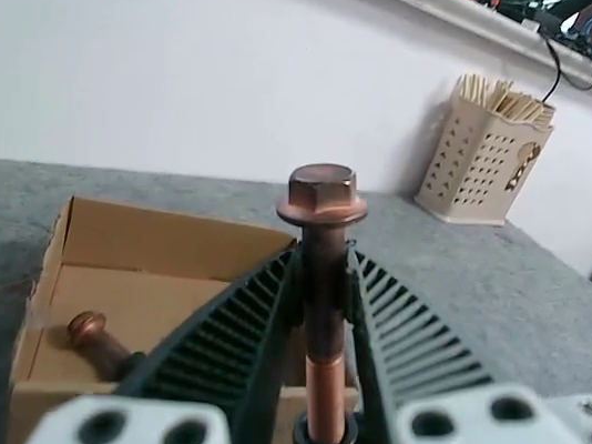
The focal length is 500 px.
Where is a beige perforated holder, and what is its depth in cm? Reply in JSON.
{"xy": [482, 161], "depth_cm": 63.5}
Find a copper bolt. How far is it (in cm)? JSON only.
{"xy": [323, 248], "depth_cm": 12.0}
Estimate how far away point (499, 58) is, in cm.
66.1
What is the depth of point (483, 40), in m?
0.63
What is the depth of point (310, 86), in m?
0.53
